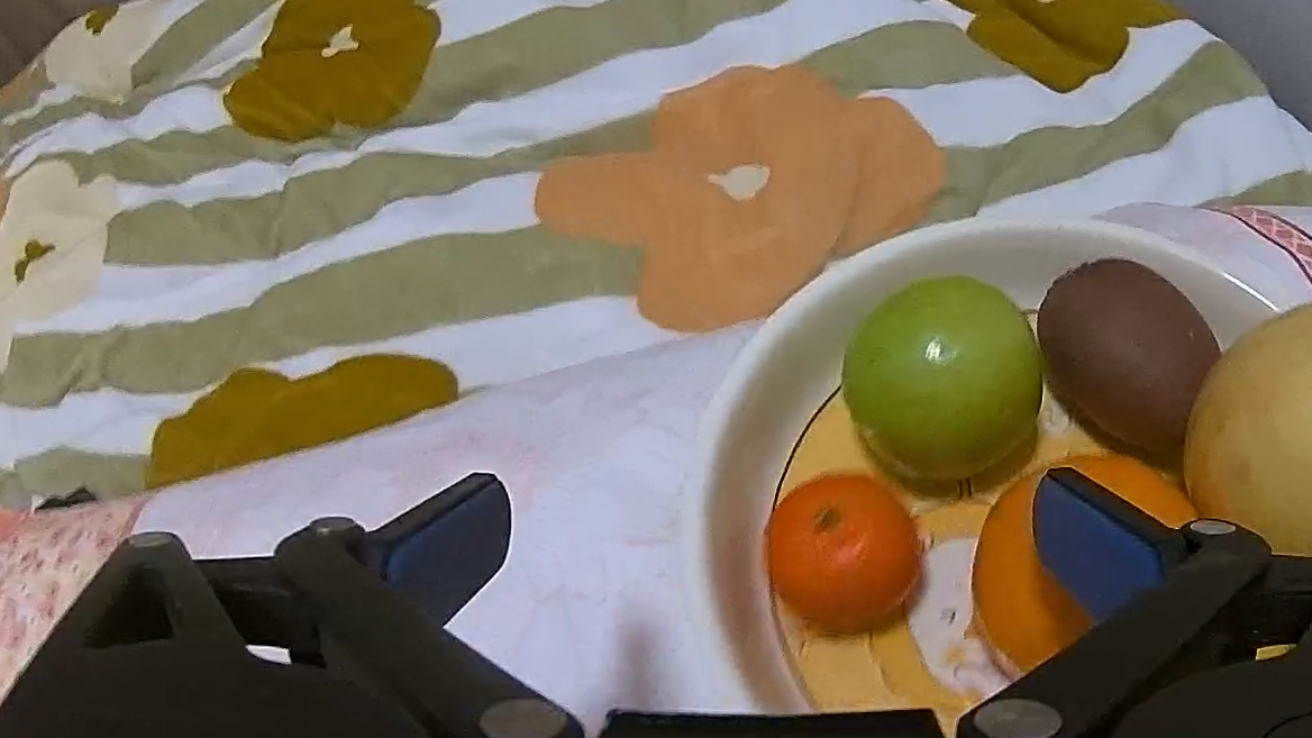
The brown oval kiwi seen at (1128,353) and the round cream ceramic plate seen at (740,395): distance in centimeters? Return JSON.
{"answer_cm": 10.7}
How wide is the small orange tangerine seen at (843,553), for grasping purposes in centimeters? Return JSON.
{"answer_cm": 3.8}
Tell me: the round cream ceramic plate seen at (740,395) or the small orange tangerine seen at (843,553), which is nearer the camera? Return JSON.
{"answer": "small orange tangerine"}
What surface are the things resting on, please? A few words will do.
A patterned fabric covering.
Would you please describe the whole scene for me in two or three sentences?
An open black gripper with blue inner pads reaches in from the bottom of the view, near a round, pale dish holding several fruits or fruit-like items in green, brown, orange and yellow. The dish sits on a pale pinkish cloth. Beyond it lies fabric with green and white stripes and large flowers in orange, mustard and cream.
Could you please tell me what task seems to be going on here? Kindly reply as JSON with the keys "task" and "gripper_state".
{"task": "probably picking up or placing fruit at the dish", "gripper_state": "open"}
